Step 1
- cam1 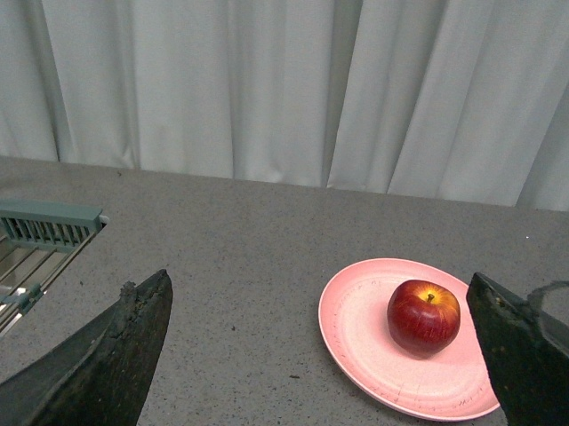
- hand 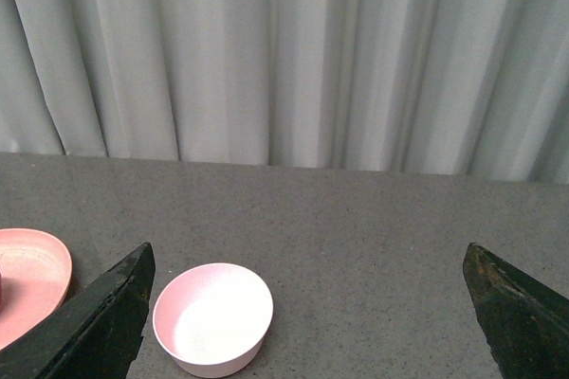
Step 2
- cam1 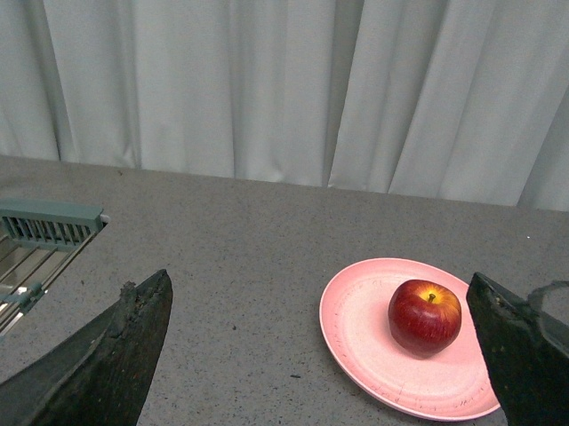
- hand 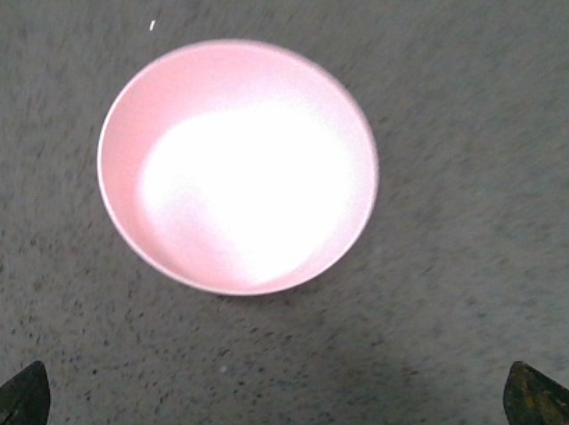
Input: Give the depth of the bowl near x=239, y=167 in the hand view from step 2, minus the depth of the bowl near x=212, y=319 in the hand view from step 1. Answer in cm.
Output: -14.1 cm.
